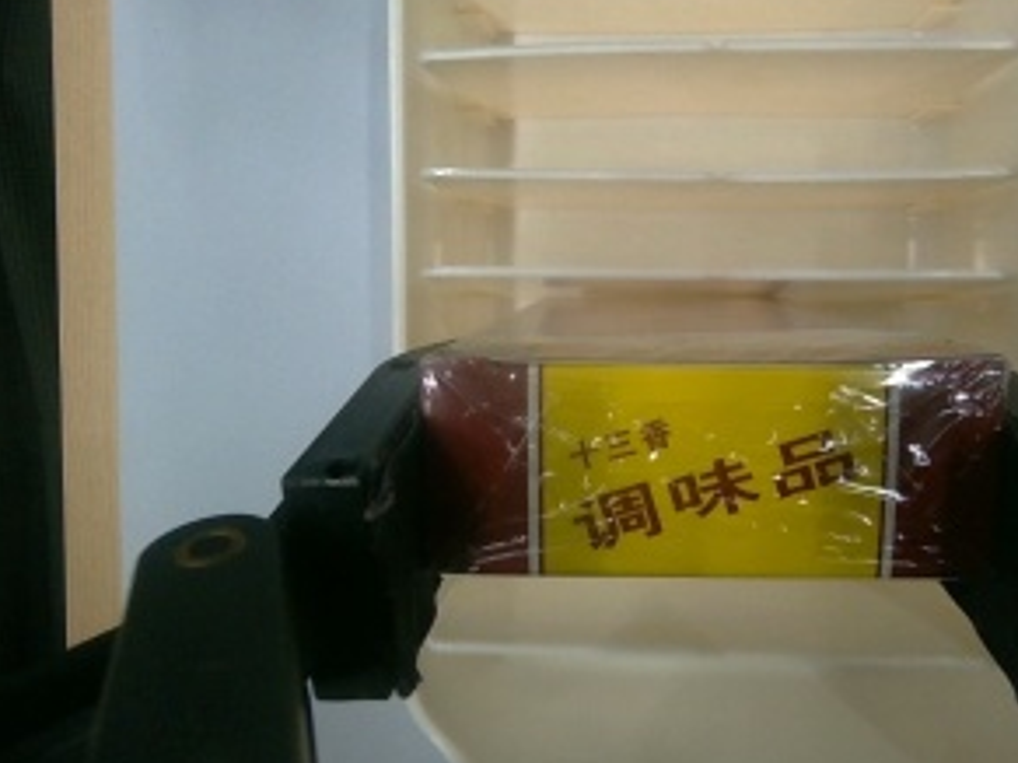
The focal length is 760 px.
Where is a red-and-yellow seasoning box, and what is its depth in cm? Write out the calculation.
Position in the image: (764, 453)
Edge pixels: (428, 455), (995, 455)
Size in the image = 995 - 428 = 567 px
Actual size ≈ 5.3 cm
Distance from the camera = focal length · actual size / size in the image = 760 · 5.3 / 567 = 7.1 cm
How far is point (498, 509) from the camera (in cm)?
6.9
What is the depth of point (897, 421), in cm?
6.8
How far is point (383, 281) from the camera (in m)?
0.227
